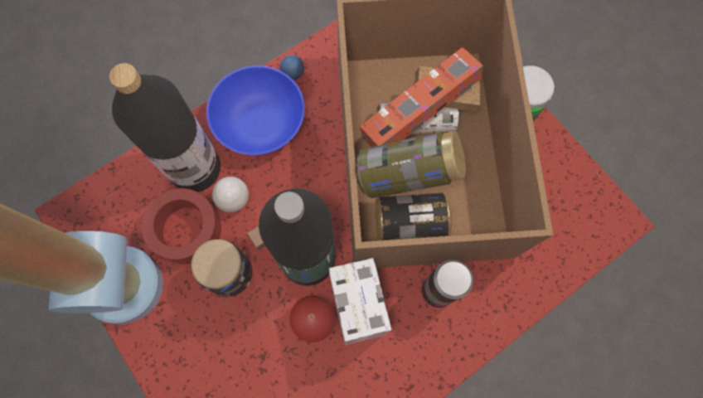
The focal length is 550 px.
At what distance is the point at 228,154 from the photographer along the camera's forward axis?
36.65 inches

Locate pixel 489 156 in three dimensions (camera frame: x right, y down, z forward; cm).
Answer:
(23.3, -7.2, 93.2)

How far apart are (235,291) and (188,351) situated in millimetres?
120

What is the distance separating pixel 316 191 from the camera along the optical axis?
0.914m

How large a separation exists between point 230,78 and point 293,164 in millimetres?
178

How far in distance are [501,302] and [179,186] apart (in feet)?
1.787

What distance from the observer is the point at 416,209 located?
82.8 cm

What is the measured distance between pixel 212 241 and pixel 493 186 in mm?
461

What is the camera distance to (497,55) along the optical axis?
88.0cm

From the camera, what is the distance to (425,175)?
70.4 centimetres

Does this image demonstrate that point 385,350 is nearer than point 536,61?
Yes

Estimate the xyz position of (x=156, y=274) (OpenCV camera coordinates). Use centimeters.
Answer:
(-29.7, 11.6, 84.0)

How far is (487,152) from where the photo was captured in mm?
935

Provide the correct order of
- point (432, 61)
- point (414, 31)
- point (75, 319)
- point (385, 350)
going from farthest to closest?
point (75, 319)
point (432, 61)
point (414, 31)
point (385, 350)

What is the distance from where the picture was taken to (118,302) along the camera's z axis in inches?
28.49

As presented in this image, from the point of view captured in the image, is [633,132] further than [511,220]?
Yes

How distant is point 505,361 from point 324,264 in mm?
947

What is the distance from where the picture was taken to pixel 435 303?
824 mm

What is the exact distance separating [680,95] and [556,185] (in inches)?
44.04

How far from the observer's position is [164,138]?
27.76 inches

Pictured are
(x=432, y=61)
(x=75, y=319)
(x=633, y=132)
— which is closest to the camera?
(x=432, y=61)

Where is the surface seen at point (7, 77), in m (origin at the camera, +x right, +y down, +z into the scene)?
(-1.083, -0.382, 1.734)

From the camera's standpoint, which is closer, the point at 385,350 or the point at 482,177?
the point at 385,350
